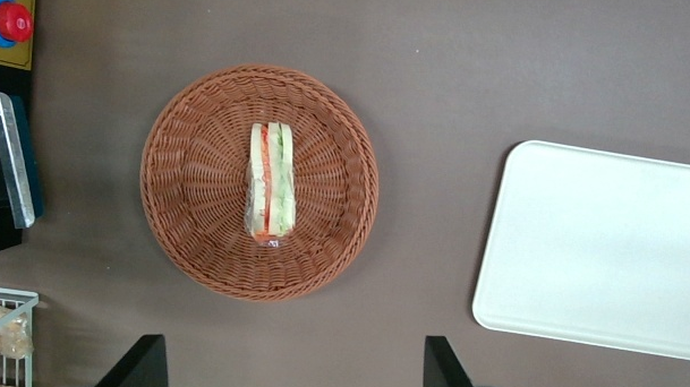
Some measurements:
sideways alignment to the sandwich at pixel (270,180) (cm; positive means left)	5.6
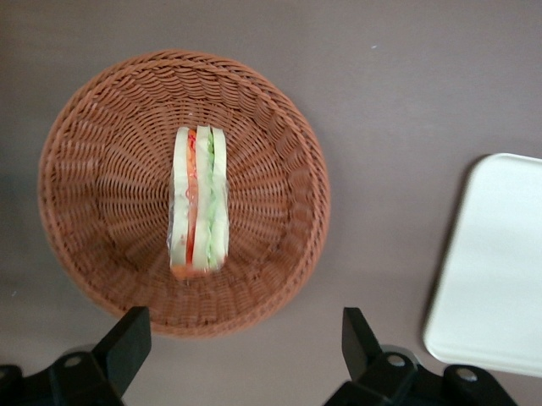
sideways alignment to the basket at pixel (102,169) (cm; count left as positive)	17.8
